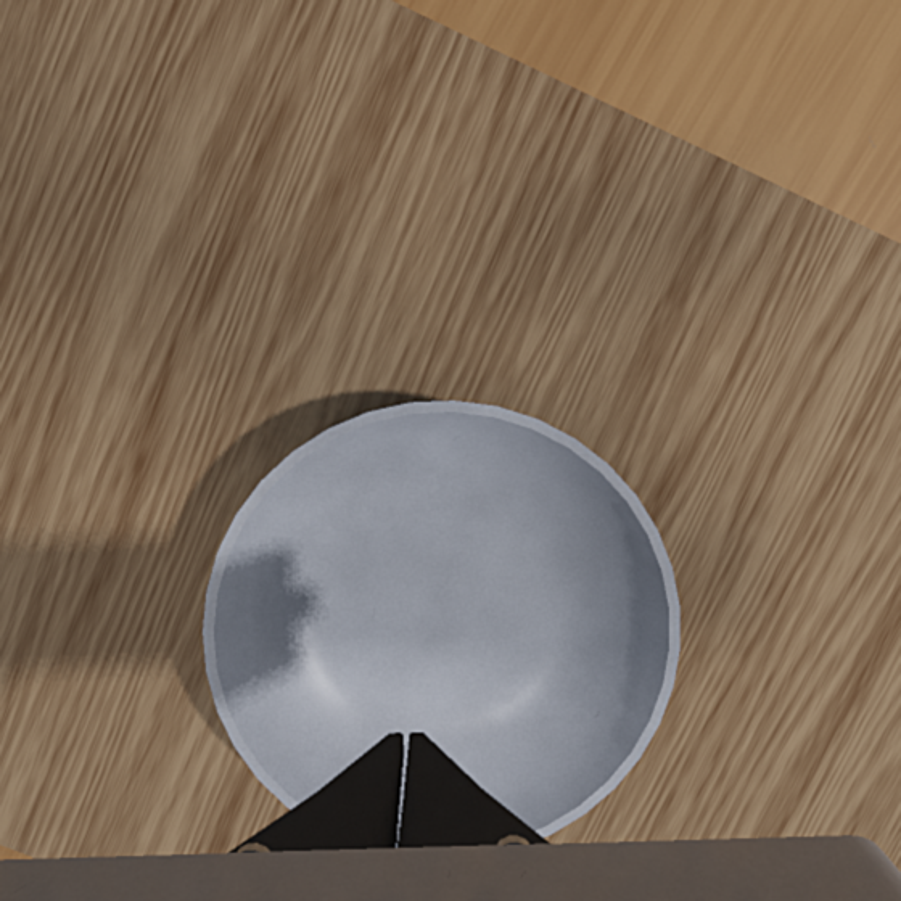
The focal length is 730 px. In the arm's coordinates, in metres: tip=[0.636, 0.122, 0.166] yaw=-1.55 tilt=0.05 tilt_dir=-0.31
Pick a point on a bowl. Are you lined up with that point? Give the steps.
Bowl: pixel (444, 608)
Spot straight below the gripper: (416, 605)
Error right in the image ~ 0.009 m
Error up in the image ~ -0.001 m
Image right, in the arm's axes = (cos(yaw), sin(yaw)) = (cos(-1.55), sin(-1.55)) = (0.021, -1.000)
Image up, in the arm's axes = (-sin(yaw), cos(yaw)) = (1.000, 0.021)
Move = error right * image right + error up * image up = 0.009 * (0.021, -1.000) + (-0.001) * (1.000, 0.021) = (-0.001, -0.009) m
Goal = tip + move = (0.636, 0.122) + (-0.001, -0.009) = (0.635, 0.113) m
Length of the move = sqrt((-0.001)**2 + (-0.009)**2) = 0.009 m
Lined up (within 0.02 m)? 0.009 < 0.02, so yes
